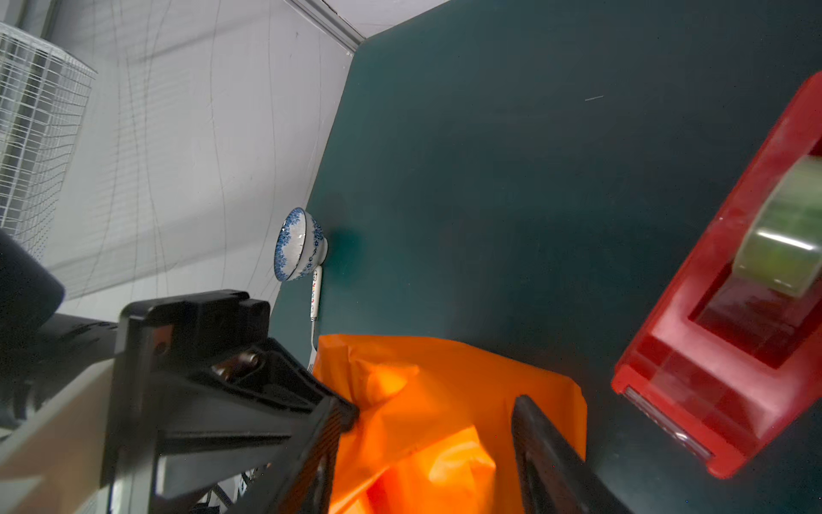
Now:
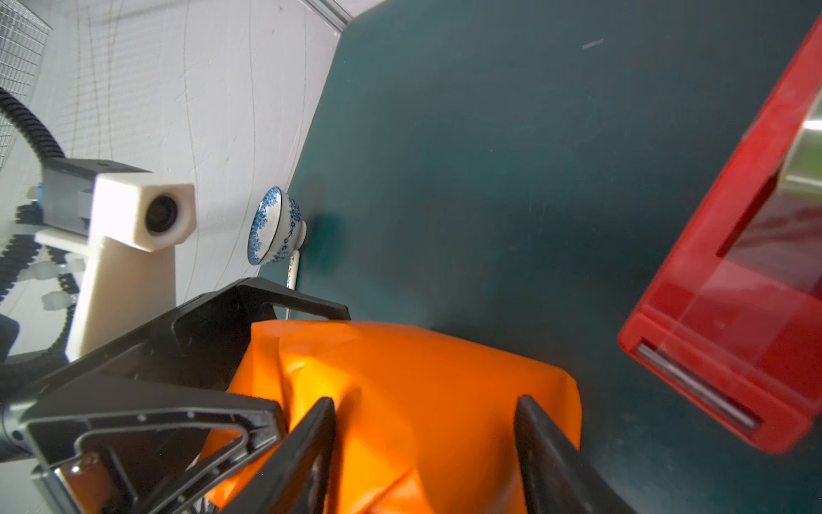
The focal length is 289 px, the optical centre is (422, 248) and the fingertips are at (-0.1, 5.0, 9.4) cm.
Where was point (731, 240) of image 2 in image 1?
[699, 307]
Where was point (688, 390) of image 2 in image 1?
[663, 426]
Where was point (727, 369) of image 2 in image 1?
[691, 414]
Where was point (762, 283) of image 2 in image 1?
[721, 344]
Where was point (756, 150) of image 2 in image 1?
[717, 241]
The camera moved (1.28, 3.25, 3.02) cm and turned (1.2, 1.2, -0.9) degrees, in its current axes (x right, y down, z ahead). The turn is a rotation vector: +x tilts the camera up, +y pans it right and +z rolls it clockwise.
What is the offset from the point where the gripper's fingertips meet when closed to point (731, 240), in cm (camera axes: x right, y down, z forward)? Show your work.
In image 1: (699, 307)
Lens distortion: small
With the camera's turn undone = (699, 307) rotated by (-1.2, -1.2, 0.9) degrees = (688, 316)
Parallax in y = 316 - 240 = 76 px
Pixels from centre = 316 - 248 = 68 px
Depth = (focal length × move down - pixels from centre × move ahead) / parallax = (289 × 3.25 - 68 × 3.02) / 76 = (939.25 - 205.36) / 76 = 733.89 / 76 = 9.7 cm
Right of the camera = (x - centre x) × depth / focal length = (731 - 422) × 9.7 / 289 = 10.4 cm
Down from the camera = (y - centre y) × depth / focal length = (240 - 248) × 9.7 / 289 = -0.3 cm
From the fingertips = (right, down, depth) - fingertips = (10.4, -0.3, 9.7) - (-0.1, 5.0, 9.4) = (10.5, -5.3, 0.3) cm
Would closing now pinch that exact spot? no
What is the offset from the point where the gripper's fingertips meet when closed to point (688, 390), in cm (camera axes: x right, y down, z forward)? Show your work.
In image 1: (663, 426)
Lens distortion: small, but non-square pixels can throw off triangulation
Depth by eye ≈ 9.2 cm
Right of the camera ≈ 8.5 cm
Down from the camera ≈ 4.3 cm
From the fingertips = (right, down, depth) - fingertips = (8.5, 4.3, 9.2) - (-0.1, 5.0, 9.4) = (8.6, -0.7, -0.2) cm
Would closing now pinch that exact spot? no
